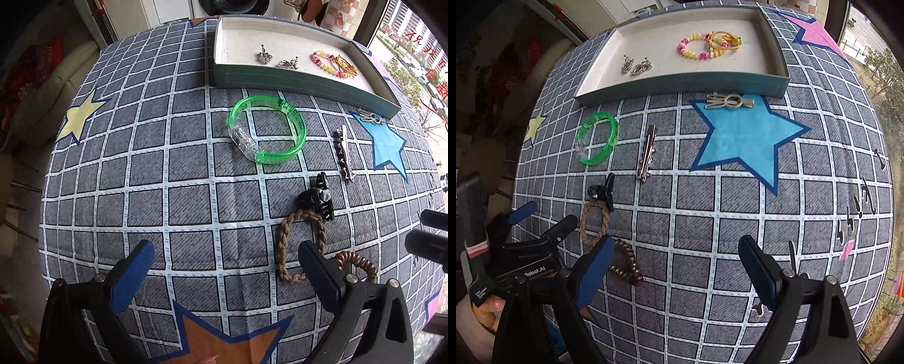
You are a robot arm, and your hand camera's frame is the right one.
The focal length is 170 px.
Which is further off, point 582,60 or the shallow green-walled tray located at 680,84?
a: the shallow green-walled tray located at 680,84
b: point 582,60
b
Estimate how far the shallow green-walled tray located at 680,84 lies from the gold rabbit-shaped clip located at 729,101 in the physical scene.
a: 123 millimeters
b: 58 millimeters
b
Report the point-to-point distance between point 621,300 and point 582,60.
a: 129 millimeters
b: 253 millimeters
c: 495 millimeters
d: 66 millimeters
c
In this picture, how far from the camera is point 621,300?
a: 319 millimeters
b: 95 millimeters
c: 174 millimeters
c
